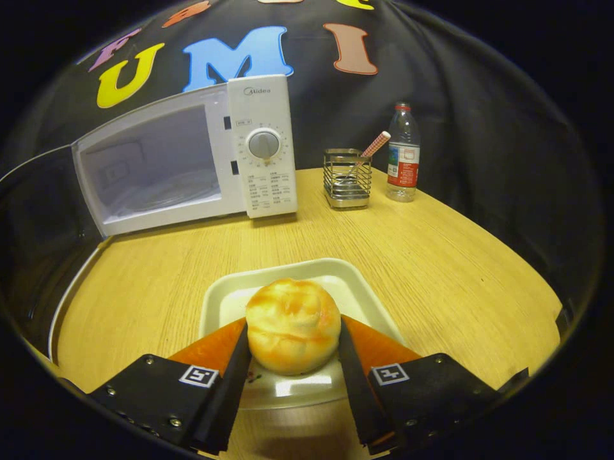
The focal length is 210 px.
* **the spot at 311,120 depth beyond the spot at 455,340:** 40.4 centimeters
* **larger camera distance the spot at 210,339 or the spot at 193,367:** The spot at 210,339
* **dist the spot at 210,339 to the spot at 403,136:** 40.2 centimeters
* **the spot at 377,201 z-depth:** 37.5 centimeters
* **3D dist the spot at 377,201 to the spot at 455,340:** 30.4 centimeters
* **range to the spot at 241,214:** 34.1 centimeters
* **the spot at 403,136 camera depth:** 30.4 centimeters
